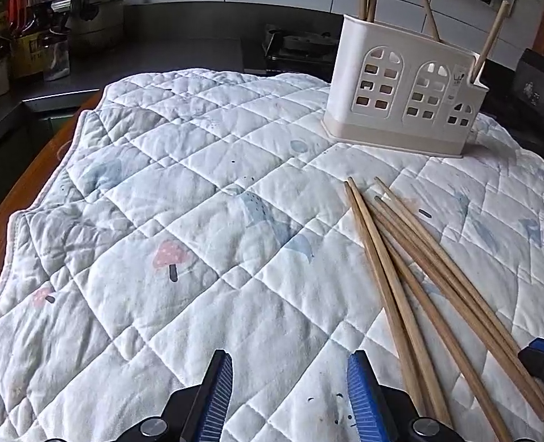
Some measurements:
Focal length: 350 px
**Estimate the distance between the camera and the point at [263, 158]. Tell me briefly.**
It's about 339 mm away.

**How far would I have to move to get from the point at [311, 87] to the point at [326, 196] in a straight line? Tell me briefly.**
approx 322 mm

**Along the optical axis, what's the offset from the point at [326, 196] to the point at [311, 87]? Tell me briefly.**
About 251 mm further away.

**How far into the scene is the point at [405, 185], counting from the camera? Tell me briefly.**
That's 335 mm.

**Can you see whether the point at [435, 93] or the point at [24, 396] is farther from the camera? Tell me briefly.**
The point at [435, 93] is further away.

